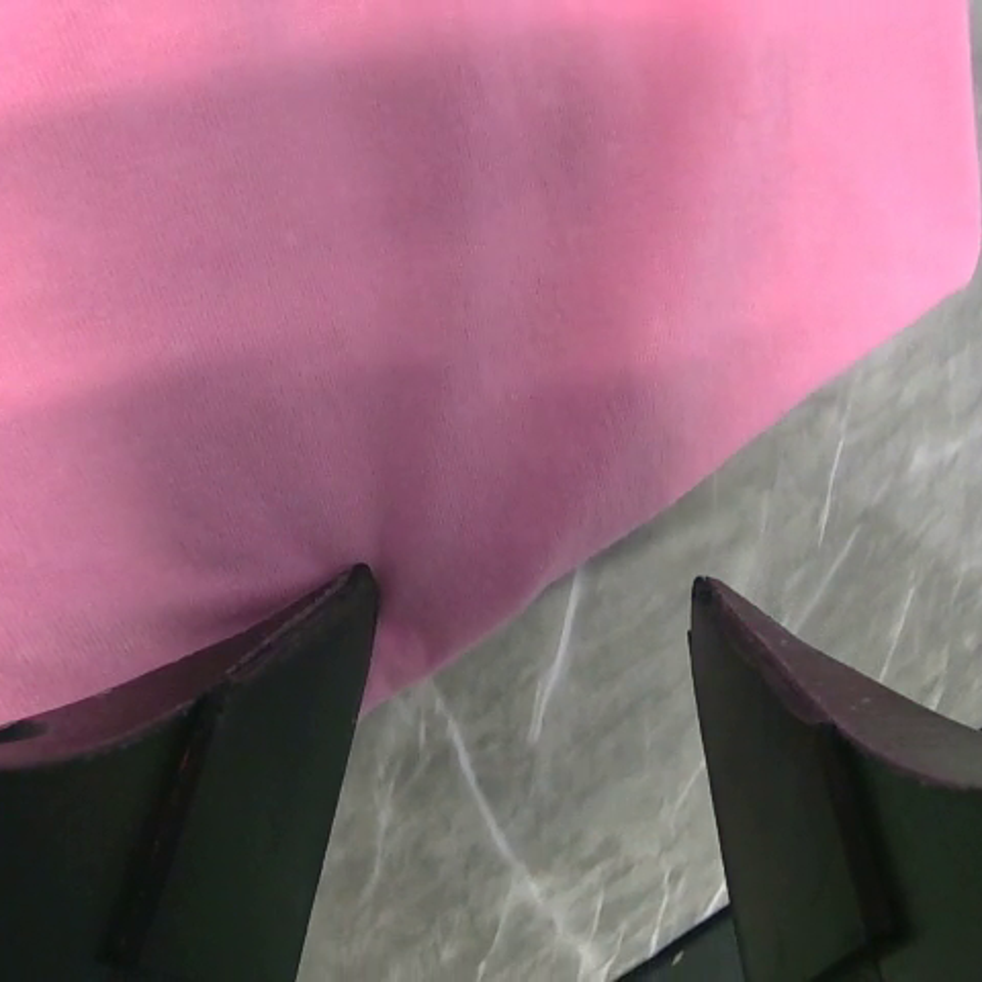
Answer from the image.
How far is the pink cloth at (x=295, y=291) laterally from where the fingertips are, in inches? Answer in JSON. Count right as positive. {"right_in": -1.4}
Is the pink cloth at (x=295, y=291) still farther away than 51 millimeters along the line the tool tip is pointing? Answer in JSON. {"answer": false}
